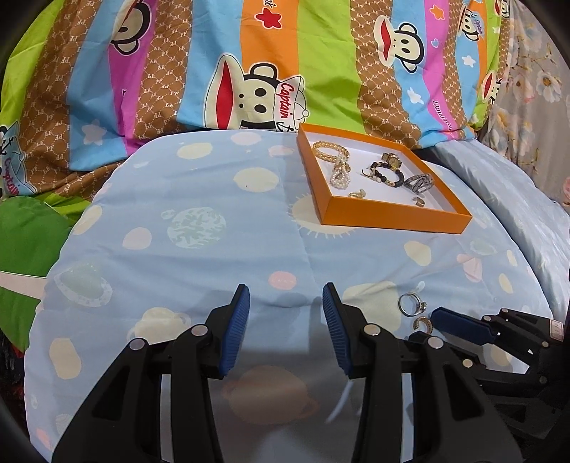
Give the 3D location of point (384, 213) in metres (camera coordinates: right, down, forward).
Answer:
(0.093, -0.016, 0.188)

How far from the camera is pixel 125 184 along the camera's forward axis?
0.20m

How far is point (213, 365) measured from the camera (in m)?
0.06

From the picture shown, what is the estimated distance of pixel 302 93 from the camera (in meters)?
0.39

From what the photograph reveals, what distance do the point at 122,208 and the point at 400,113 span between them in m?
0.58

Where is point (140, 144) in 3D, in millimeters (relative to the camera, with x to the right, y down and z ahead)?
(-308, -185, 370)

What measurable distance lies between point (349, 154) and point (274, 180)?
14.3 centimetres

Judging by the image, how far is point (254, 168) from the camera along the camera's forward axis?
0.25 metres

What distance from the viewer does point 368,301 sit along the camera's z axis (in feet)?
0.48

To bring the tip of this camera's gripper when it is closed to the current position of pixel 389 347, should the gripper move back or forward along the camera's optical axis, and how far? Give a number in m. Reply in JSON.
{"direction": "back", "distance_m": 0.066}

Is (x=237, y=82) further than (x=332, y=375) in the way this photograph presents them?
Yes

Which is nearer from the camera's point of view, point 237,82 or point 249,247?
point 249,247

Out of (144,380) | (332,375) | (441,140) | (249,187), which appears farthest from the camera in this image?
(441,140)

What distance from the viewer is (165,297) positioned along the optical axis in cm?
12.8

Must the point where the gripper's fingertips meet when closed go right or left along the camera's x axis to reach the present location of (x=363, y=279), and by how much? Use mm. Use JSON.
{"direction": "right", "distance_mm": 61}

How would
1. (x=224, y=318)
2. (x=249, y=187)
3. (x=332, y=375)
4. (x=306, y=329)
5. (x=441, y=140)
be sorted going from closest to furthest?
(x=224, y=318) < (x=332, y=375) < (x=306, y=329) < (x=249, y=187) < (x=441, y=140)

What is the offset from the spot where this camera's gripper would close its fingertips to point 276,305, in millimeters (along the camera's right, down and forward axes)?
(-5, 14, 7)

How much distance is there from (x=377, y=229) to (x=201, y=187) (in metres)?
0.18

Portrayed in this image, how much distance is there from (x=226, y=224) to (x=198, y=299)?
0.07 m

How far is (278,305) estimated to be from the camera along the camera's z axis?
13.7 cm

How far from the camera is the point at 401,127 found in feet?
1.35

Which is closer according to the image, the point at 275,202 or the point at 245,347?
the point at 245,347

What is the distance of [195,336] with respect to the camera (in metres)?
0.07

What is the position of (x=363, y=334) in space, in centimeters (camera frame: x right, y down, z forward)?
(3.0, 4.0, 7.4)

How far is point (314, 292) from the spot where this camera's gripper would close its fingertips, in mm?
27

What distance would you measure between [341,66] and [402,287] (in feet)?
1.56

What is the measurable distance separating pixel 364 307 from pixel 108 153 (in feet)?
1.70
